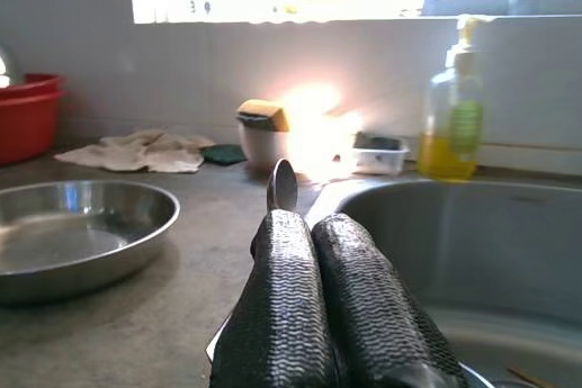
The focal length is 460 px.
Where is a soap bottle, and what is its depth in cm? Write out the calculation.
Location: (450, 140)
Endpoints: (445, 179), (468, 16)
Size in pixels = sqrt((468 - 445)^2 + (179 - 16)^2) = 165 px
True size: about 18.7 cm
Depth = focal length * true size / size in pixels = 460 * 18.7 / 165 = 52.1 cm
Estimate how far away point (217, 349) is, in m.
0.063
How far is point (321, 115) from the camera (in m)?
0.655
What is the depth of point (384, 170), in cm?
56.5
